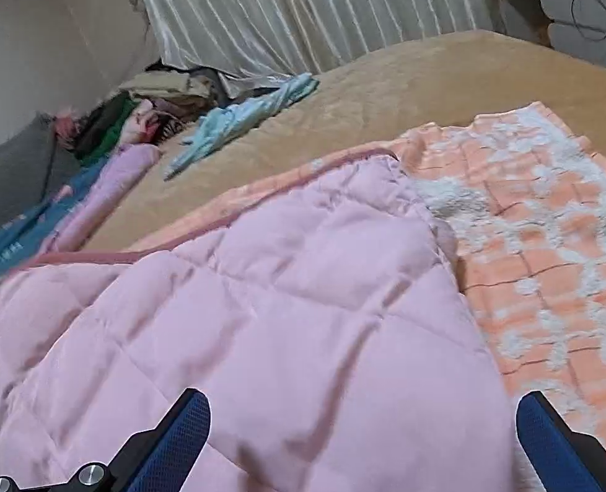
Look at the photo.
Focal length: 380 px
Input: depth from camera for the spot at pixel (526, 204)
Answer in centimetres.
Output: 28.1 cm
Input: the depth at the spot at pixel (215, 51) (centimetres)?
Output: 237.1 cm
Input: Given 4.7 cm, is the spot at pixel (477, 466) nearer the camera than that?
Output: no
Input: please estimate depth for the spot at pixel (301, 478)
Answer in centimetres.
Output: 12.7 cm
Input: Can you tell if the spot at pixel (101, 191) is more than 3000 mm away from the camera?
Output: no
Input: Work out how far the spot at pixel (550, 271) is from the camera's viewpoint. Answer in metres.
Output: 0.223 m
